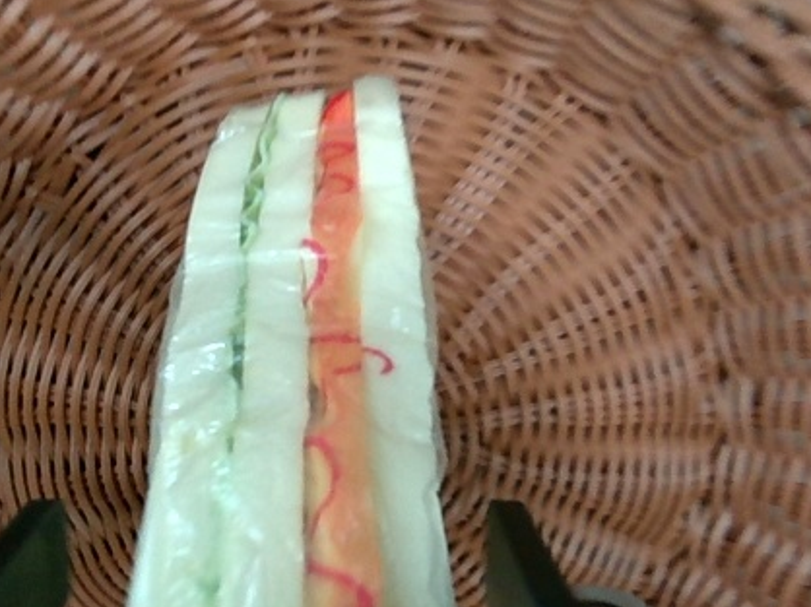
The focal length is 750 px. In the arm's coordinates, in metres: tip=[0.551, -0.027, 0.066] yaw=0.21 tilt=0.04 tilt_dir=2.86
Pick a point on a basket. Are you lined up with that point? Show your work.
Basket: pixel (693, 284)
Where the gripper would land: (283, 516)
Error right in the picture ~ 0.110 m
Error up in the picture ~ 0.041 m
Picture right, in the arm's axes = (cos(yaw), sin(yaw)) = (cos(0.21), sin(0.21)) = (0.978, 0.208)
Picture up, in the arm's axes = (-sin(yaw), cos(yaw)) = (-0.208, 0.978)
Move = error right * picture right + error up * picture up = 0.110 * (0.978, 0.208) + 0.041 * (-0.208, 0.978) = (0.099, 0.063) m
New position = tip + move = (0.551, -0.027) + (0.099, 0.063) = (0.650, 0.036) m
Distance to move = sqrt(0.099**2 + 0.063**2) = 0.117 m
Lined up (within 0.02 m)? 0.117 >= 0.02, so no
